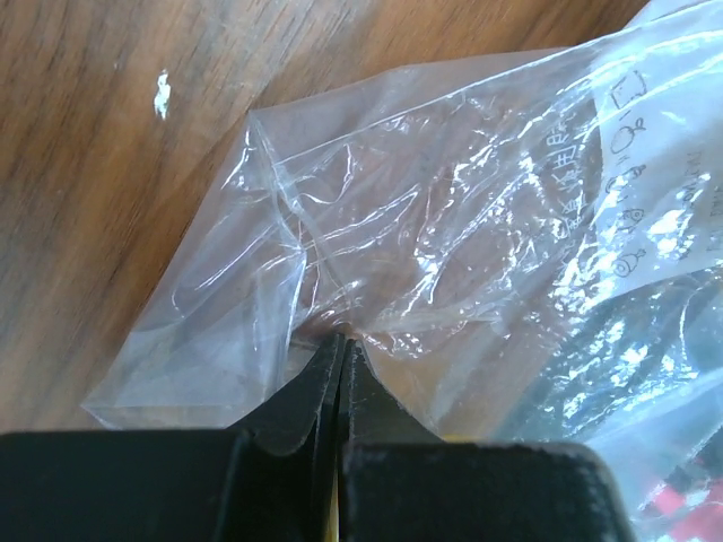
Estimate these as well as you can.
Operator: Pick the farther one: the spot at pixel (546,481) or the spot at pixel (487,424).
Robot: spot at pixel (487,424)
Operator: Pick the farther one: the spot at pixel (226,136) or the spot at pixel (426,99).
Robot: spot at pixel (426,99)
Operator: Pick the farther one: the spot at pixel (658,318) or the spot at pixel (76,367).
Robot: spot at pixel (658,318)
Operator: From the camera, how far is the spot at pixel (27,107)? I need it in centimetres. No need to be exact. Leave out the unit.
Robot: 8
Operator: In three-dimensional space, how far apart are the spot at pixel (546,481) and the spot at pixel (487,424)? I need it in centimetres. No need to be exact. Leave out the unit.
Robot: 15
